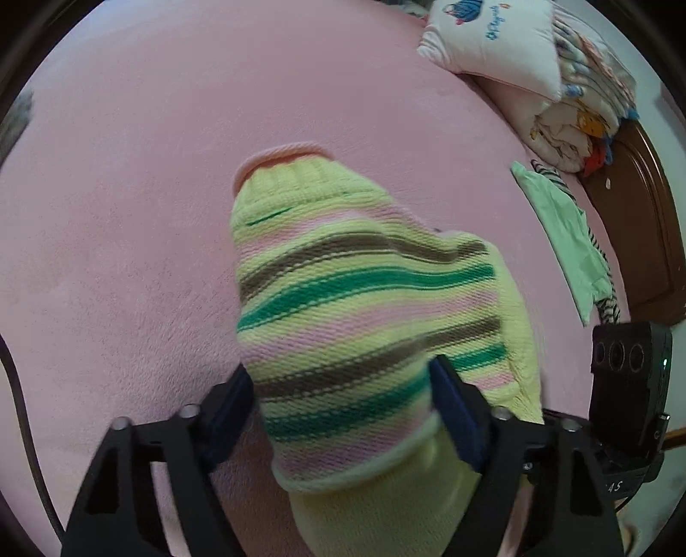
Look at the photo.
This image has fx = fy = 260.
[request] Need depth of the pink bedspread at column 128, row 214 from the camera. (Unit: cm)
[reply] From the viewpoint of this photo, the pink bedspread at column 128, row 214 is 9.6 centimetres away.
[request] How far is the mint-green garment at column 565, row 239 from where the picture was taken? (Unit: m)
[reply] The mint-green garment at column 565, row 239 sits 0.373 metres from the camera.
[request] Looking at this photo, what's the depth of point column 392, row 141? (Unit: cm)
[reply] The distance from the camera to point column 392, row 141 is 21.1 centimetres.
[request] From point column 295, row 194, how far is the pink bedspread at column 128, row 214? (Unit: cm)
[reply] Going straight from point column 295, row 194 to the pink bedspread at column 128, row 214 covers 8.8 centimetres.
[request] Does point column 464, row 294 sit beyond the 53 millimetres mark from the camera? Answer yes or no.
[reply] Yes
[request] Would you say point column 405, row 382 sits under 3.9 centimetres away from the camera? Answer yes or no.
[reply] No
